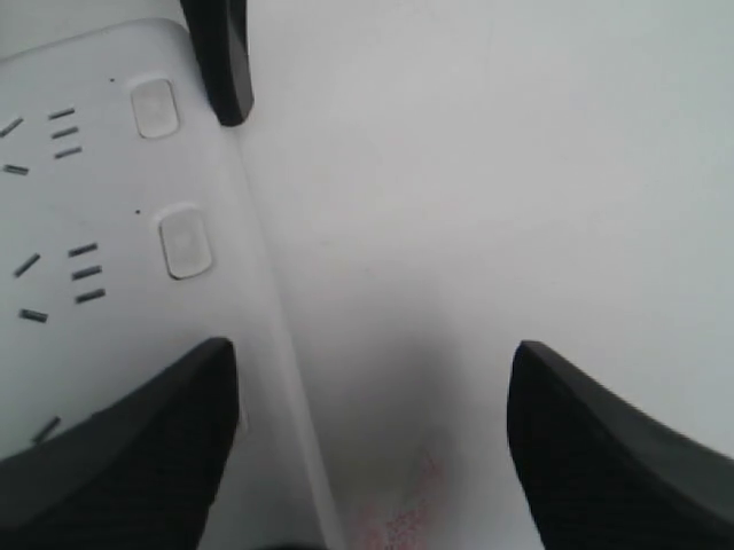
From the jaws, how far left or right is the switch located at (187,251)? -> 4.7 cm to the left
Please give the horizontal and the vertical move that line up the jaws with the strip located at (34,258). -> 8.6 cm to the left / 2.1 cm up
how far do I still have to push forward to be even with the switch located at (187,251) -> approximately 3.6 cm
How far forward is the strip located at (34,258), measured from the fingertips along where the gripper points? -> approximately 3.6 cm
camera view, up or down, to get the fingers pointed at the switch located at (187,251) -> up
